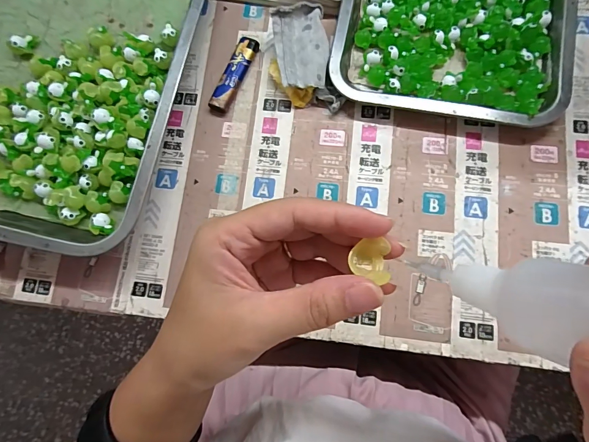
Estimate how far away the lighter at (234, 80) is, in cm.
34.5
